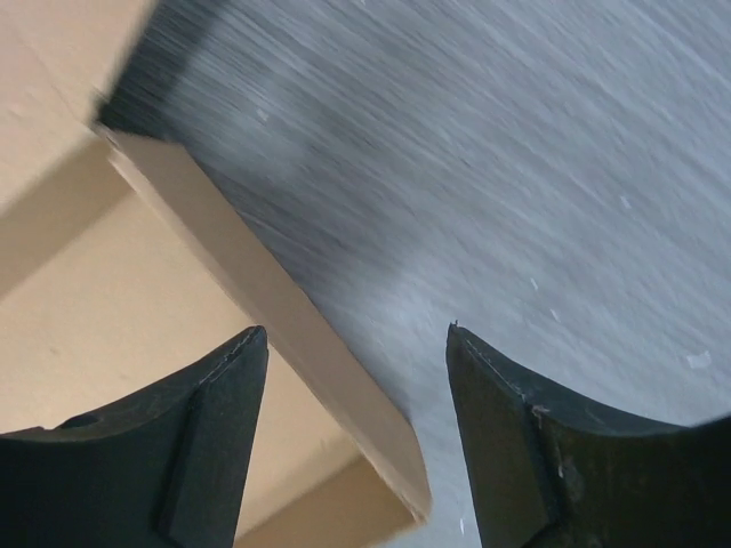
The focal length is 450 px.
Input: Along the approach vector, what's the offset from the TCP to the box at (133,268)?
a. 5.6 cm
b. 19.7 cm
c. 10.5 cm
Output: a
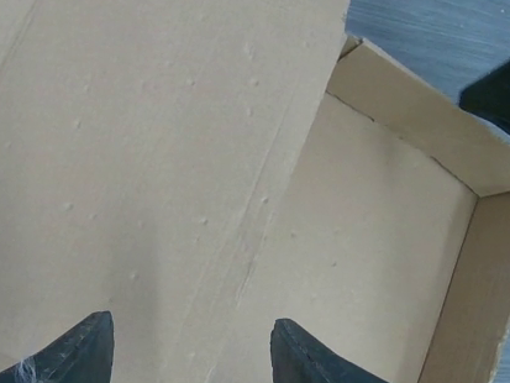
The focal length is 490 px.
Input: Along the approach vector, what's the offset from the TCP to the paper box at (395,251)?
a. 25.2 cm
b. 16.2 cm
Output: b
